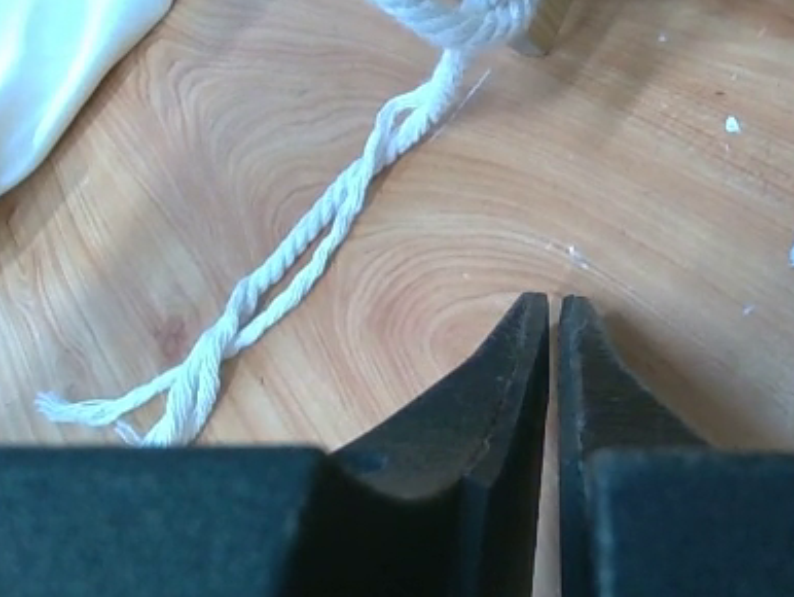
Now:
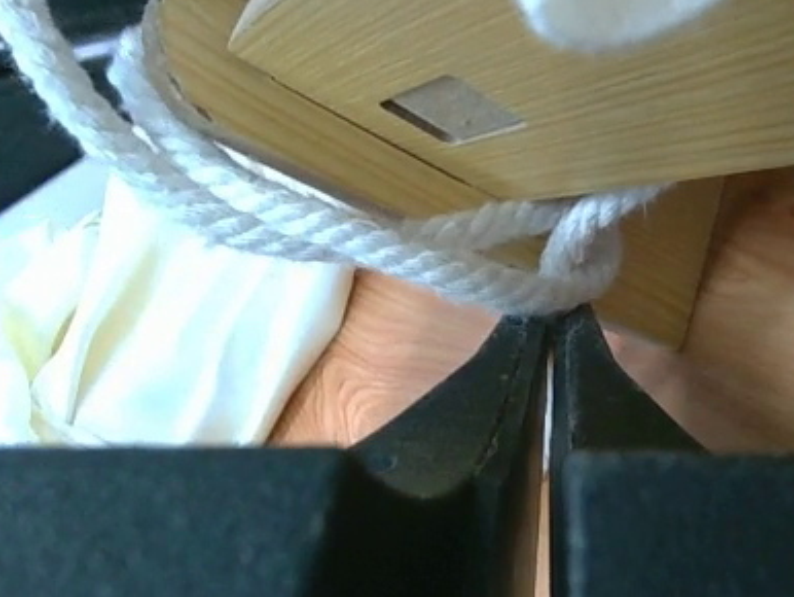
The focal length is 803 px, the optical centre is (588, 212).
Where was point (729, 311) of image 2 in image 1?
[591, 8]
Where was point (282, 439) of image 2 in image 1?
[98, 115]
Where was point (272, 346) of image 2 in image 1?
[88, 19]
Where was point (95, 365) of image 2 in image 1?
out of view
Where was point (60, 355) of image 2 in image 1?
out of view
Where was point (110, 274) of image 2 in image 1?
out of view
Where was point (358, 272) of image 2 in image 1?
out of view
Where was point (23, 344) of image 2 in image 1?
out of view
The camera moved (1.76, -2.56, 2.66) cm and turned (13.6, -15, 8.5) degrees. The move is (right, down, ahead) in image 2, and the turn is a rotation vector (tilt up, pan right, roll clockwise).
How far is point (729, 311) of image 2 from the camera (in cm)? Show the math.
Match in image 1: (591, 8)
Lens distortion: small
Corrected for the turn = (591, 8) rotated by (-13.6, 15, -8.5) degrees = (786, 186)
Shift in y = 186 - 311 = -125 px
Pixels from centre = 186 - 212 = -26 px
Depth = (focal length · move down - pixels from centre · move ahead) / shift = (803 · (-2.56) - (-26) · 2.66) / (-125) = (-2055.68 - (-69.16)) / (-125) = -1986.52 / (-125) = 15.9 cm
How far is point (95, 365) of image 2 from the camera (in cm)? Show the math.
Match in image 1: out of view, so can't triangulate
Estimated depth ≈ 32.3 cm
